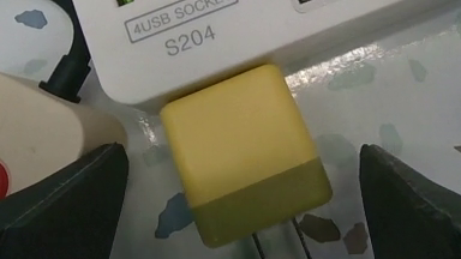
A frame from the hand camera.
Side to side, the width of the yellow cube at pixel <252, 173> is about 0.039 meters.
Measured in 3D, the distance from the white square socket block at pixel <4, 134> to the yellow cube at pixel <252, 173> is 0.073 meters.
